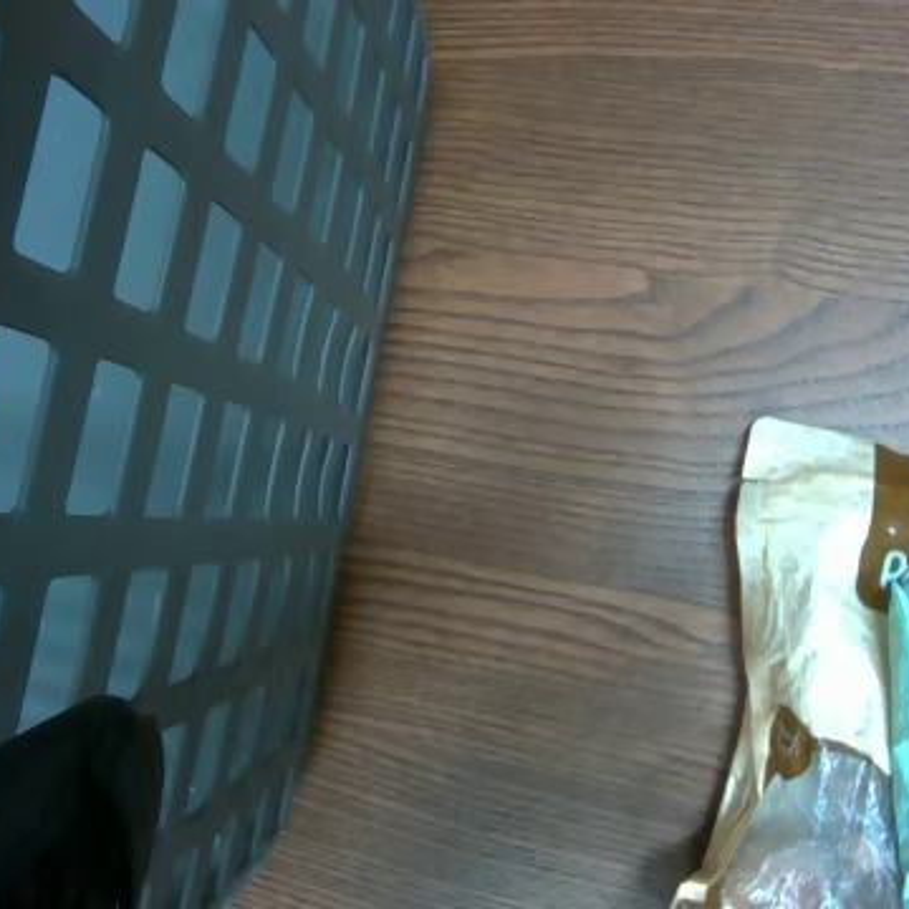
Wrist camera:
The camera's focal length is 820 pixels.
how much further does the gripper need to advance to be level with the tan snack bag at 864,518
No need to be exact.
17 cm
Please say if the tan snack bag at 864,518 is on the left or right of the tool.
right
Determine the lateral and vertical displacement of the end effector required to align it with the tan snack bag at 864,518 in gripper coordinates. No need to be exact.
11 cm to the right; 7 cm down
